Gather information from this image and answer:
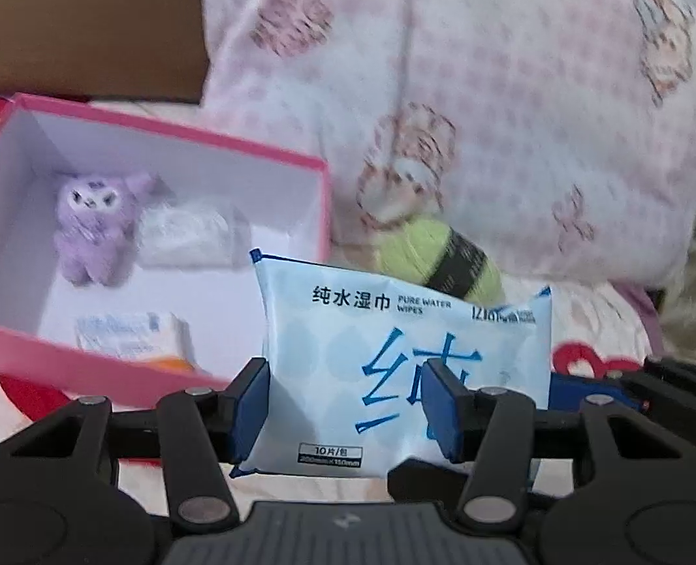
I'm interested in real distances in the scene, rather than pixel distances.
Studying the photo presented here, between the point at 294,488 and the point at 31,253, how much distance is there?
304 mm

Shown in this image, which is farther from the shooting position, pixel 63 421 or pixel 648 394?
pixel 648 394

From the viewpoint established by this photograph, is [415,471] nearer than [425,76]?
Yes

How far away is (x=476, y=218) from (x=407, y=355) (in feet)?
1.232

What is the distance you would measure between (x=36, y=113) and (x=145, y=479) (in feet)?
1.031

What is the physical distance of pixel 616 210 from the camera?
0.514 metres

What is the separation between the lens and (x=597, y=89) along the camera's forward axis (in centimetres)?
44.7

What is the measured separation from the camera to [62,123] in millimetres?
352

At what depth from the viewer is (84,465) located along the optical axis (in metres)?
0.066

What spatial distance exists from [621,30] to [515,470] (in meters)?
0.533

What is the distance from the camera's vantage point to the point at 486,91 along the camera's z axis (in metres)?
0.443

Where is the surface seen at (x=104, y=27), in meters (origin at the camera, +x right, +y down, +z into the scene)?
(-0.248, -0.256, 0.401)

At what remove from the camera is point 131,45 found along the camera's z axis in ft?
1.386

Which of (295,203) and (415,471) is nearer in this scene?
(415,471)

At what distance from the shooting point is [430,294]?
16.3 cm

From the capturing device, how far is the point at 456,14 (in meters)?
0.403

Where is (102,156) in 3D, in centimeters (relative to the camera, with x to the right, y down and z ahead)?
(-22.0, -11.1, 38.8)

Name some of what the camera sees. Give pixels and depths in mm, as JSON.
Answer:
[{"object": "purple plush toy", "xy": [97, 231], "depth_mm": 377}, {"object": "pink checked pillow", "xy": [469, 68], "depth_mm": 431}, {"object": "open pink box", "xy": [12, 336], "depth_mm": 245}, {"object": "small flat packet", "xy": [136, 339], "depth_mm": 355}]
